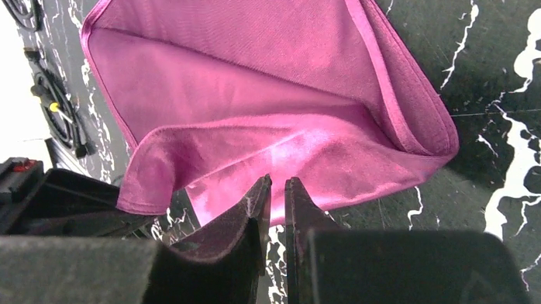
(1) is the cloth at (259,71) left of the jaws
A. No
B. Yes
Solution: B.
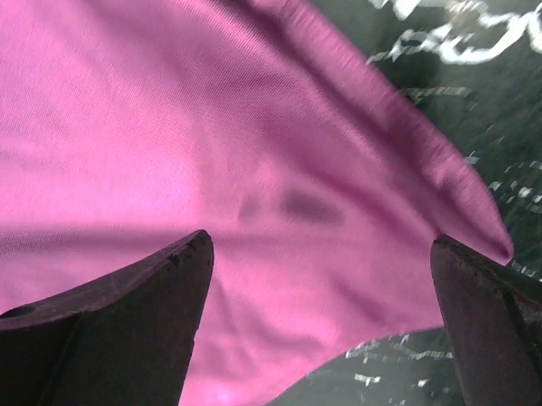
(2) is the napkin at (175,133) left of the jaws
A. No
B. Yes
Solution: B.
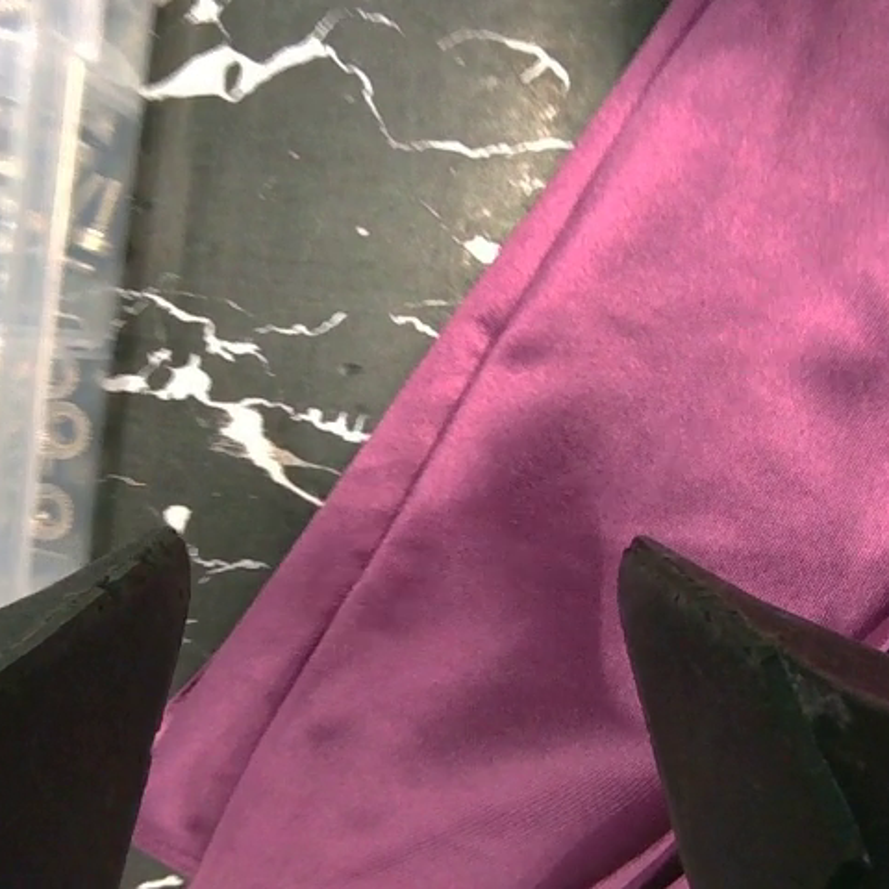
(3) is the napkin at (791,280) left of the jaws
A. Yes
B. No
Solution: B.
